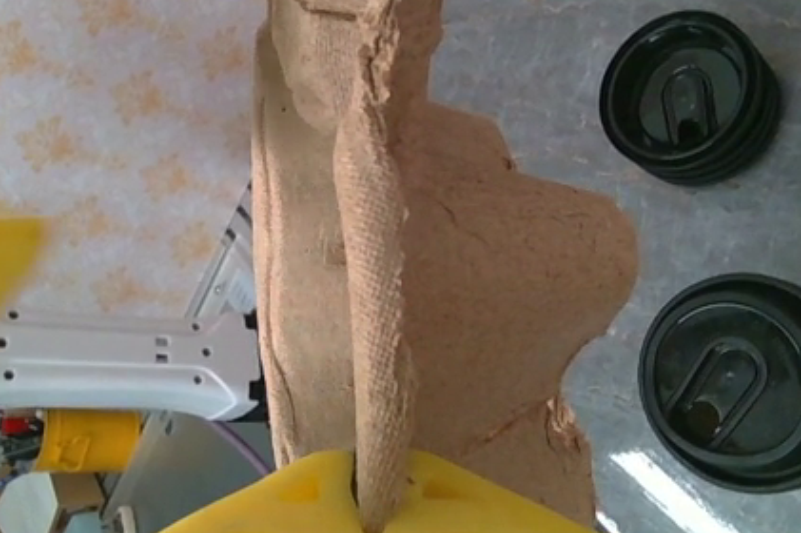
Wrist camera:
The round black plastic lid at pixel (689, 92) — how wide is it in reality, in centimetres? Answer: 9.7 cm
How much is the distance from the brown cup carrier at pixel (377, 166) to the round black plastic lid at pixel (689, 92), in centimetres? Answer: 39.4 cm
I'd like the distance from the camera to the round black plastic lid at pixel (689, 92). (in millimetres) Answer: 420 mm
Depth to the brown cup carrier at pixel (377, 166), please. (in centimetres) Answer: 7.4 cm
